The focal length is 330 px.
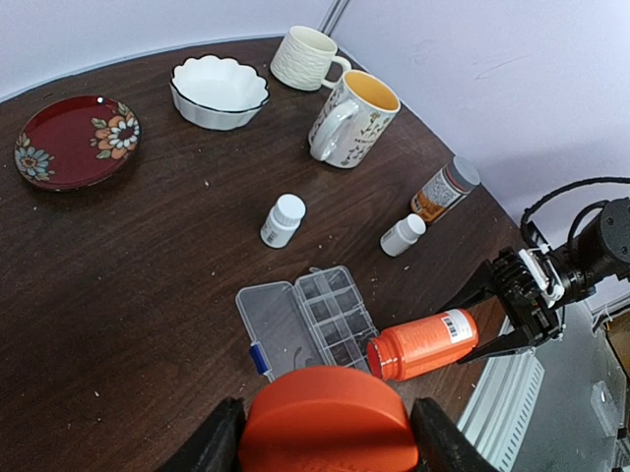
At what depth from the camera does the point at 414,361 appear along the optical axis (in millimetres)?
276

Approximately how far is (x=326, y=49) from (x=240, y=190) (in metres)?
0.329

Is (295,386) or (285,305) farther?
(285,305)

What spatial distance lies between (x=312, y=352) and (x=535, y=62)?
26.72 inches

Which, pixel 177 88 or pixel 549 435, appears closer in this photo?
pixel 177 88

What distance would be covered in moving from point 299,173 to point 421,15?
1.728ft

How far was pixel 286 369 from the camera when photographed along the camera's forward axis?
0.298m

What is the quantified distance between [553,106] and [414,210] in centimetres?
41.0

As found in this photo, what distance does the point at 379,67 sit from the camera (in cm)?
74.2

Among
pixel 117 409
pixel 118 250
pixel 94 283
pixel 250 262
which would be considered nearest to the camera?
pixel 117 409

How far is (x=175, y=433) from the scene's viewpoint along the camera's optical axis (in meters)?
0.227

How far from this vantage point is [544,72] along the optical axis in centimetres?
50.6

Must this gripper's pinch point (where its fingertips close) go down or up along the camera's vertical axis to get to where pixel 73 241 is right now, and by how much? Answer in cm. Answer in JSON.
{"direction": "up", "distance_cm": 5.8}

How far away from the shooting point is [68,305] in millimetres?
234

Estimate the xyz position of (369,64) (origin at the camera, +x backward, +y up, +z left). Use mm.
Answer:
(-752, 462, -115)

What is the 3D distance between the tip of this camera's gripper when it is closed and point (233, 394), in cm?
20.7

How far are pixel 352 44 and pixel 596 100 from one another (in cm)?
59.5

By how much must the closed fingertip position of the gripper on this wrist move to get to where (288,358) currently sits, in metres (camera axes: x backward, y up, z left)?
(-0.211, -0.054, 0.035)

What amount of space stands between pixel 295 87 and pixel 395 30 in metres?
0.350

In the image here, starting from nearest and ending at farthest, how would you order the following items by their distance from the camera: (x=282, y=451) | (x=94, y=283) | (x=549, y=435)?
(x=282, y=451) < (x=94, y=283) < (x=549, y=435)

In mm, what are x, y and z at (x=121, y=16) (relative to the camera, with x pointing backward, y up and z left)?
(-359, 354, 312)

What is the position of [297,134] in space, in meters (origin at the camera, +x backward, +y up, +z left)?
(-0.475, 0.167, 0.039)

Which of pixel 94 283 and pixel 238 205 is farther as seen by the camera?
pixel 238 205

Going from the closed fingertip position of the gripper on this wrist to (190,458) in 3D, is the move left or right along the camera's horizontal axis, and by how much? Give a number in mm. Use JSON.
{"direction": "left", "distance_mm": 31}

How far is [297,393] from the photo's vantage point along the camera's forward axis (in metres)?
0.078

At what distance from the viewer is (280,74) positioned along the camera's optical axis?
0.518m

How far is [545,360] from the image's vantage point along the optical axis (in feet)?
1.546
